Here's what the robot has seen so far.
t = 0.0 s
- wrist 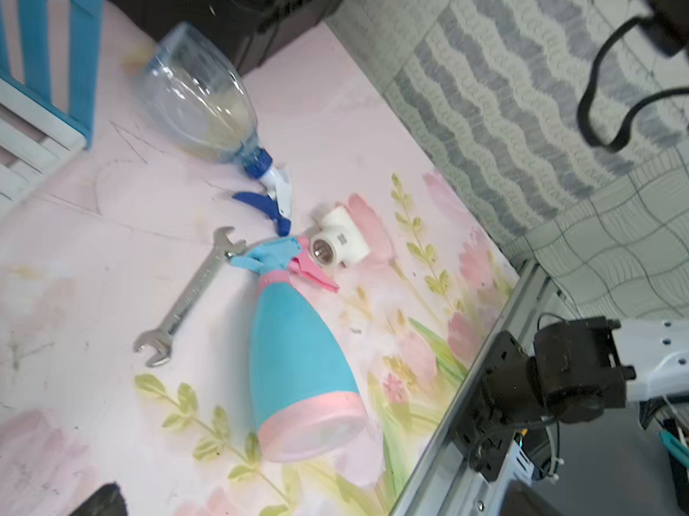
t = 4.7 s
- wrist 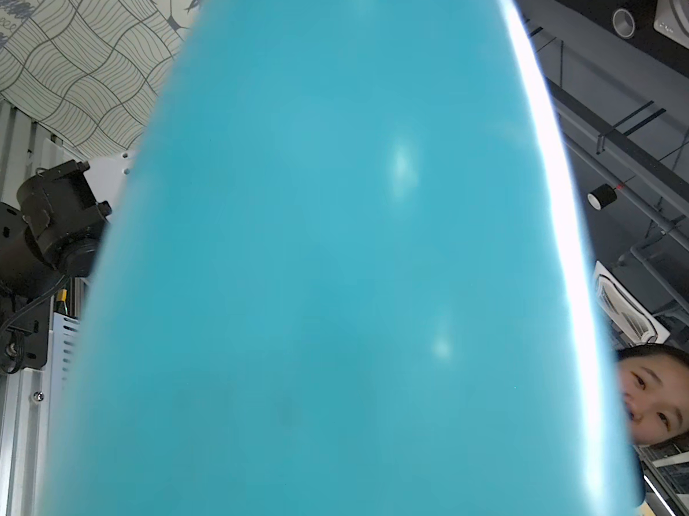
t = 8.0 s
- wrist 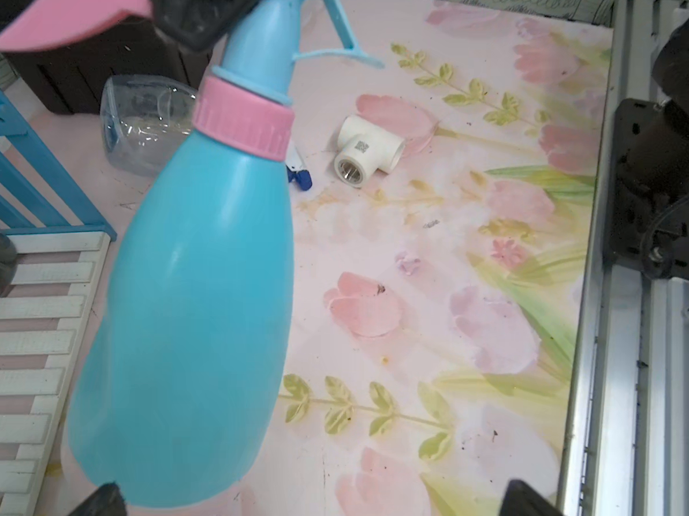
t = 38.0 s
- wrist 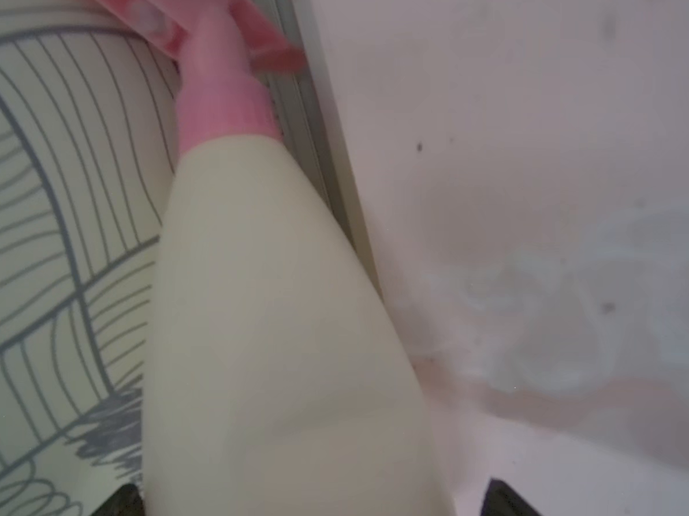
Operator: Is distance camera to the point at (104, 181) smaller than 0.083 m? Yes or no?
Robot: No
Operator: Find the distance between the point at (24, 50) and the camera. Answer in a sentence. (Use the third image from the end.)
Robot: The point at (24, 50) has a depth from the camera of 0.529 m.
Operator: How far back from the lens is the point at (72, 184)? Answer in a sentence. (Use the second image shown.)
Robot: Looking through the camera, the point at (72, 184) is about 0.356 m away.
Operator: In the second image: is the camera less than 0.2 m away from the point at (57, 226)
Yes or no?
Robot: No
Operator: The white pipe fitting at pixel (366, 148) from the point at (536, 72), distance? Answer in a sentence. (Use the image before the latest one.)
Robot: The direct distance between the white pipe fitting at pixel (366, 148) and the point at (536, 72) works out to 0.256 m.
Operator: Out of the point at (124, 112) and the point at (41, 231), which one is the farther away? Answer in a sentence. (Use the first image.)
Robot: Seen from the camera, of the point at (124, 112) and the point at (41, 231) the further one is the point at (124, 112).
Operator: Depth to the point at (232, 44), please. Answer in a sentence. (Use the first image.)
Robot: The point at (232, 44) lies at roughly 0.411 m from the camera.
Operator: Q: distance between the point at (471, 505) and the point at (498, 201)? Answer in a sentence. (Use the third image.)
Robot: The distance separating the point at (471, 505) and the point at (498, 201) is roughly 0.255 m.
